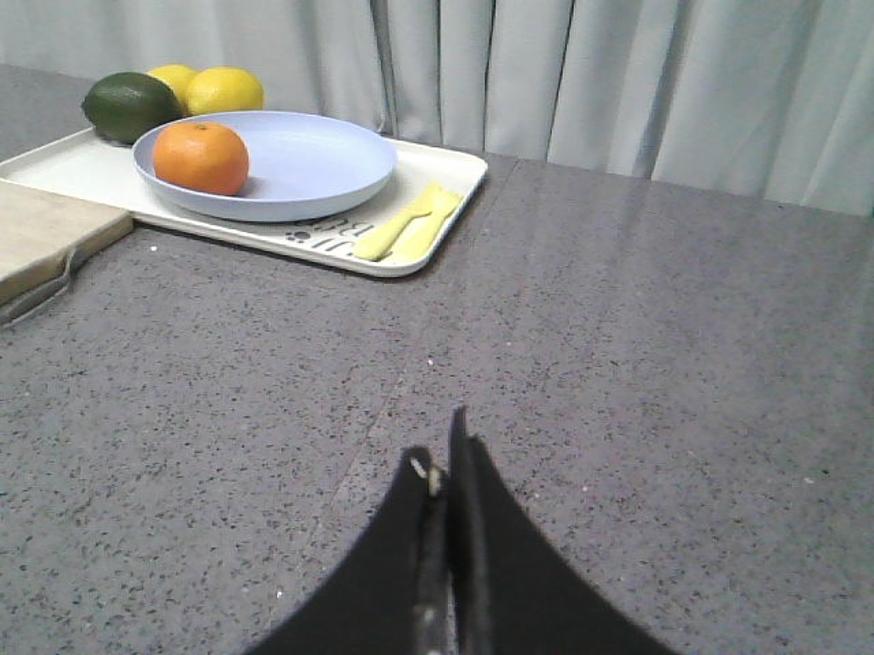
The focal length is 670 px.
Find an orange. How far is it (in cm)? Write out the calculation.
Location: (198, 156)
Opposite edges: (200, 122), (200, 190)
Span in pixels = 190 - 122 = 68 px
Actual span ≈ 5.6 cm
Distance = focal length * actual span / span in pixels = 670 * 5.6 / 68 = 55.2 cm
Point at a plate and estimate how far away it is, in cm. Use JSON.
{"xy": [317, 167], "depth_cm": 65.6}
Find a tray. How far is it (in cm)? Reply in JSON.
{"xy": [79, 167], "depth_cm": 60.0}
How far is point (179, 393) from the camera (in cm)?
36.7
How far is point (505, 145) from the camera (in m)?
0.746
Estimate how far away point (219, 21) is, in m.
0.765
